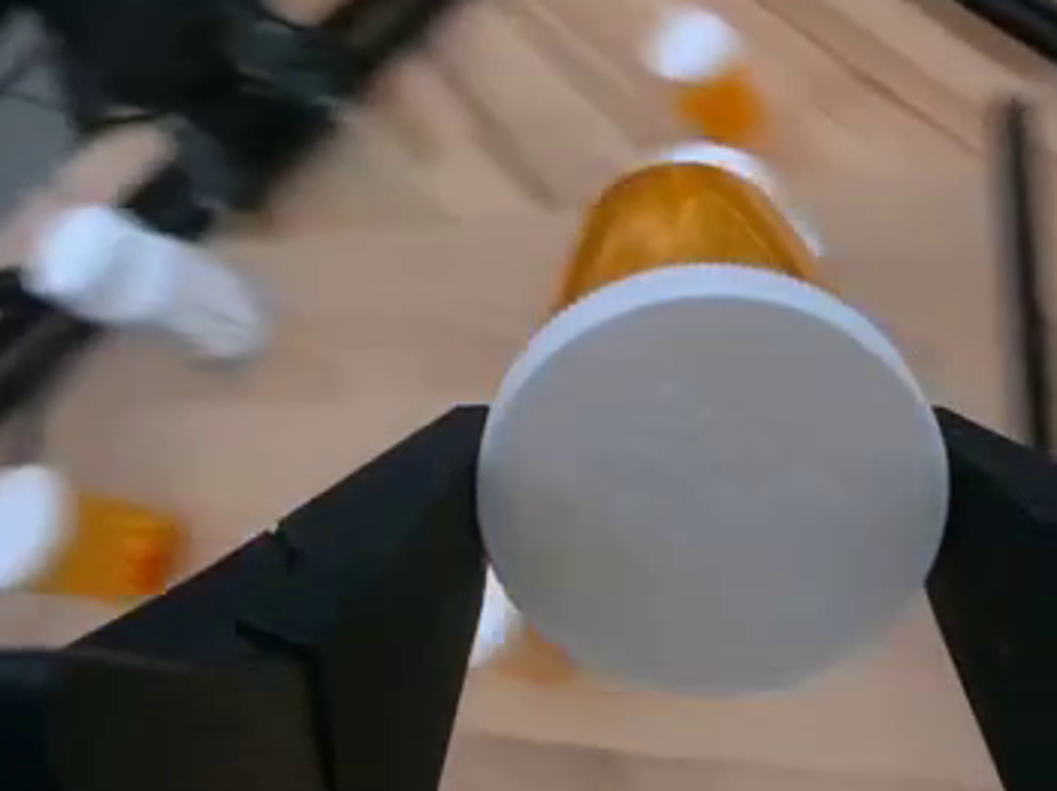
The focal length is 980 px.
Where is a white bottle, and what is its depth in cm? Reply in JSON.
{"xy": [113, 270], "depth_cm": 37.0}
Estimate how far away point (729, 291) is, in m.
0.087
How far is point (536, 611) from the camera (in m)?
0.094
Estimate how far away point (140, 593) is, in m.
0.385
